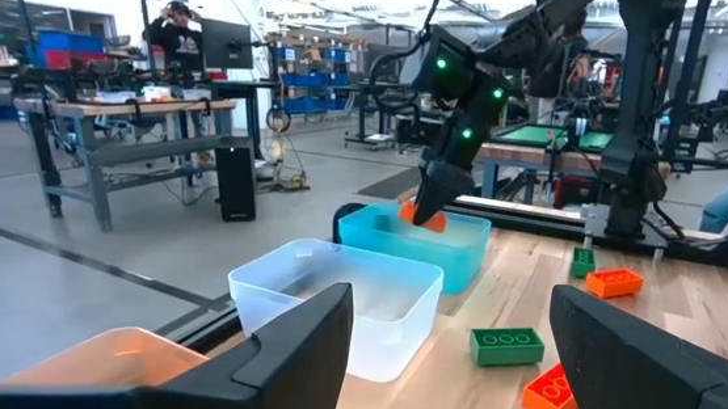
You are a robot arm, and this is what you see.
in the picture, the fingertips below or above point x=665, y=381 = above
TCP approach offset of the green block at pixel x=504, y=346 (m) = 0.234
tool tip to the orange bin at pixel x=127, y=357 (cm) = 31.7
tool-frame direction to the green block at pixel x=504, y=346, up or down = down
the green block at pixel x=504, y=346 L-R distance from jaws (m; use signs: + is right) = +0.065
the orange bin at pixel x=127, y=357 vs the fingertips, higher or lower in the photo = lower
